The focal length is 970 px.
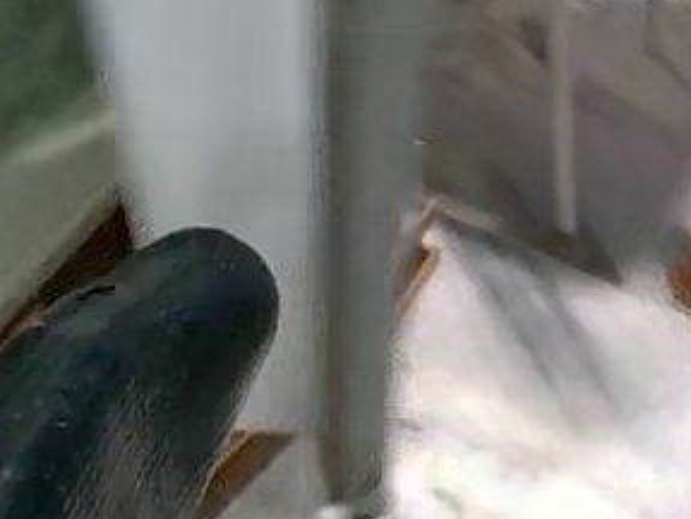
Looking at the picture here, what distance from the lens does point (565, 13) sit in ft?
3.030

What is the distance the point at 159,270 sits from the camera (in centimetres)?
9.1

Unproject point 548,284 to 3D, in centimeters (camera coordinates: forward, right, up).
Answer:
(107.1, 22.8, -2.8)

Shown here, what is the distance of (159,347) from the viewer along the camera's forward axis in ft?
0.265

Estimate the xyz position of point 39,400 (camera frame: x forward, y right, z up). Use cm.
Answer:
(6.8, -2.0, -0.9)

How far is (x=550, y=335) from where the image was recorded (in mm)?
1028

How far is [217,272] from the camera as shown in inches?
3.73

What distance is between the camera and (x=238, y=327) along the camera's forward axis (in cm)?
9.8

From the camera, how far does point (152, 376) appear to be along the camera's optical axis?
0.257ft

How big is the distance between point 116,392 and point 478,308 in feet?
3.255

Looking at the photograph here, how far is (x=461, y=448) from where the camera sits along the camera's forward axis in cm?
94.3

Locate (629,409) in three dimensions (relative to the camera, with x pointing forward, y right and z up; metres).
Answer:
(0.969, 0.292, -0.154)

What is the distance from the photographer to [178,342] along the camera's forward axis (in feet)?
0.275
